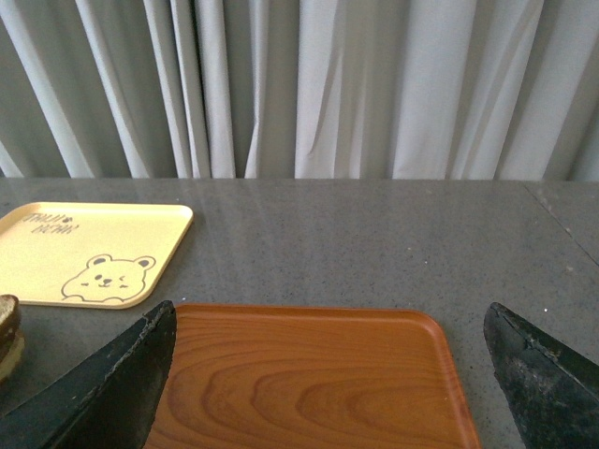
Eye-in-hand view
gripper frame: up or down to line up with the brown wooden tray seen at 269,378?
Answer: down
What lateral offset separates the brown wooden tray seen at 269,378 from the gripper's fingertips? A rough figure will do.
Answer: 4cm to the left
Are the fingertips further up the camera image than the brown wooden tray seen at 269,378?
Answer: yes
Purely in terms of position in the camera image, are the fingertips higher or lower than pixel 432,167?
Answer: lower
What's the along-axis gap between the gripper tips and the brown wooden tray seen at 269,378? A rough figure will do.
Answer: 16cm
